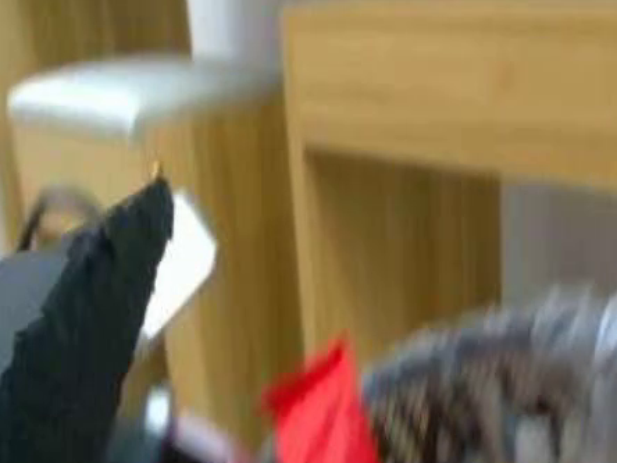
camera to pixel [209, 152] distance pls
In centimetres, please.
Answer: 77.9 cm
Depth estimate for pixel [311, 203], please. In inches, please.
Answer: 23.4 in
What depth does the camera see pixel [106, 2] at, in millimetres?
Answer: 1224 mm
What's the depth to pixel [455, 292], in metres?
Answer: 0.807 m
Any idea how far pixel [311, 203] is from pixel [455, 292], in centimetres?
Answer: 28.3 cm
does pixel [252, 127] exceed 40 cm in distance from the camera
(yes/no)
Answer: yes
